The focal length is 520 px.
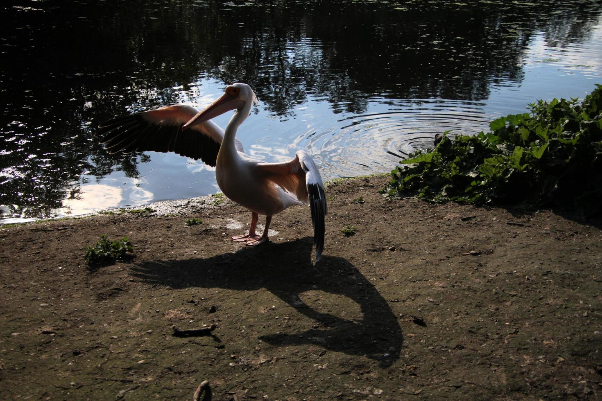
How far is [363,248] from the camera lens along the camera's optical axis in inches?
187

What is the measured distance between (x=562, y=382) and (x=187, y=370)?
7.03 ft

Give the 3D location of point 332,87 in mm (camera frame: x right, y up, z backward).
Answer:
(681, 2431, -11141)

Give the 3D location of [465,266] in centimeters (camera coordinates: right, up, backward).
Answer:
(133, -53, -418)

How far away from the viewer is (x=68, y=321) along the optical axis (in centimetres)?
364

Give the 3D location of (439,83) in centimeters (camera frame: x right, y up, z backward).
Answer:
(307, 260, -1149)

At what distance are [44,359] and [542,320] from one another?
3190 mm

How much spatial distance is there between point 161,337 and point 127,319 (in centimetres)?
39

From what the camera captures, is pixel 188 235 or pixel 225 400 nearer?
pixel 225 400

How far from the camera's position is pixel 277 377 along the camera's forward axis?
9.96 ft

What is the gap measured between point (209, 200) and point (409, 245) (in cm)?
290

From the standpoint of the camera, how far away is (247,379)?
3027mm

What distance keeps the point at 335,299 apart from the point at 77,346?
5.86 feet

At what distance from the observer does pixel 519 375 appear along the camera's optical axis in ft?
9.71

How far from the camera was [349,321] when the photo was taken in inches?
140

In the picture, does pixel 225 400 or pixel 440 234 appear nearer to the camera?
pixel 225 400

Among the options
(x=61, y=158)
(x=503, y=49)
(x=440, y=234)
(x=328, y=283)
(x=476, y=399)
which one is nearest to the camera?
(x=476, y=399)

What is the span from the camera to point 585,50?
1458 cm

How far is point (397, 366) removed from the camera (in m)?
3.09

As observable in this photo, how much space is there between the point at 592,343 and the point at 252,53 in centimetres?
1232

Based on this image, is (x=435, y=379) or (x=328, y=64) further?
(x=328, y=64)

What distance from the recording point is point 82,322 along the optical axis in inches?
143

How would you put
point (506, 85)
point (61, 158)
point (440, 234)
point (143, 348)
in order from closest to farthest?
point (143, 348), point (440, 234), point (61, 158), point (506, 85)
